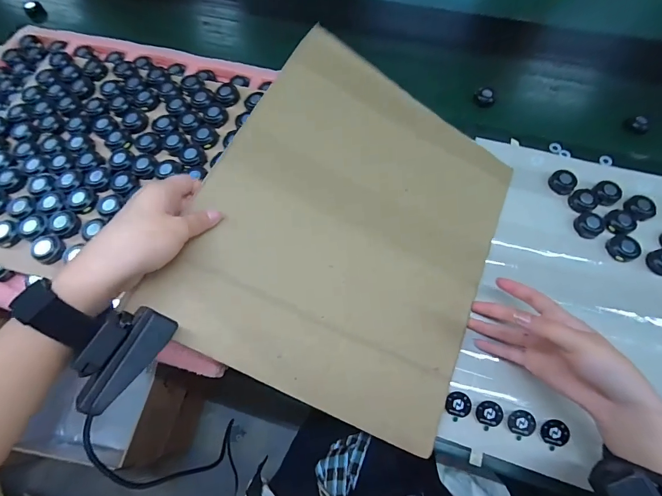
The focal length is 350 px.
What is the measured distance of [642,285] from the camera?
38.0 cm

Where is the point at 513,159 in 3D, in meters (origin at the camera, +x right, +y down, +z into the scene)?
(0.243, -0.117, 0.461)

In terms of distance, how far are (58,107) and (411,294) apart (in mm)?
492

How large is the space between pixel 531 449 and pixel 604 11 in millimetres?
1237

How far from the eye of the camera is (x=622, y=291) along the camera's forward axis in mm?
383

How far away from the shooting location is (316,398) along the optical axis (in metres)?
0.296

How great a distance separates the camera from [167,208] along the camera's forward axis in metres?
0.261

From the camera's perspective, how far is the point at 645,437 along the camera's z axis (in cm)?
25.6

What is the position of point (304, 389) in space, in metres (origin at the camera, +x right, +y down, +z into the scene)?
(-0.023, 0.121, 0.296)

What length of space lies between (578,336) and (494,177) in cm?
21.2

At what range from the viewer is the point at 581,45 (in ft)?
3.589

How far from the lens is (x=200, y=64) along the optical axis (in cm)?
48.0

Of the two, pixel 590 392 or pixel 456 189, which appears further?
pixel 456 189

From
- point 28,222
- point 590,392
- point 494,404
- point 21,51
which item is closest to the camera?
point 590,392

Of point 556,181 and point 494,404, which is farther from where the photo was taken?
point 556,181

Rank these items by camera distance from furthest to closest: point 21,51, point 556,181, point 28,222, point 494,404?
point 21,51 → point 556,181 → point 28,222 → point 494,404

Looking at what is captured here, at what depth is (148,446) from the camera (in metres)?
0.760

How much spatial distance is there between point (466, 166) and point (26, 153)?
1.720 feet

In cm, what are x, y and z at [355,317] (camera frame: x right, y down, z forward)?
(2.3, 6.6, 32.8)

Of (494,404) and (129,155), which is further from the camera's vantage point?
(129,155)

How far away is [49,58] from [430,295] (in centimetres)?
60.4

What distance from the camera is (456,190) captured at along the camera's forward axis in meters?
0.400

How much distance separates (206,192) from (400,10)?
1.339 metres
